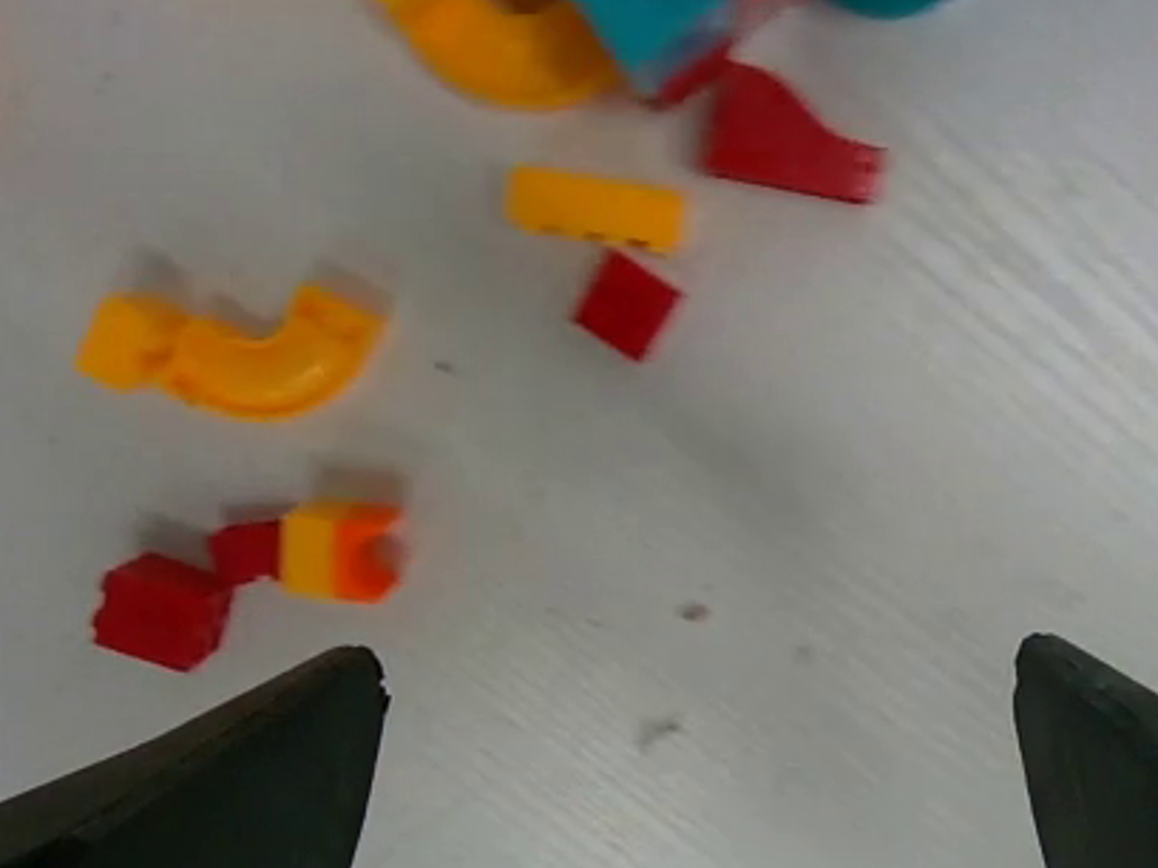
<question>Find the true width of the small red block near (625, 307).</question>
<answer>16 mm wide.</answer>
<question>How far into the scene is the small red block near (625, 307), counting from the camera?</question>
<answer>Roughly 213 mm from the viewpoint.</answer>
